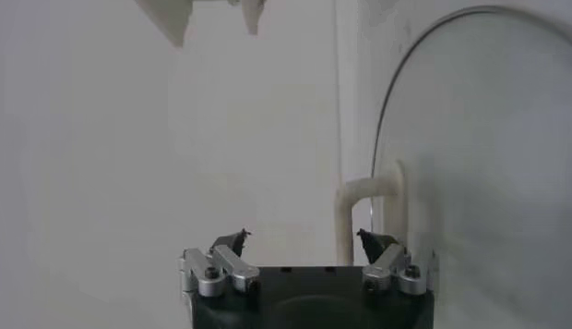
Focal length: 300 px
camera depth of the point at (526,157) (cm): 13.4
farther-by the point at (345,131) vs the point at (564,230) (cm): 37.8
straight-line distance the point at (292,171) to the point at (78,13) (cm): 47.0
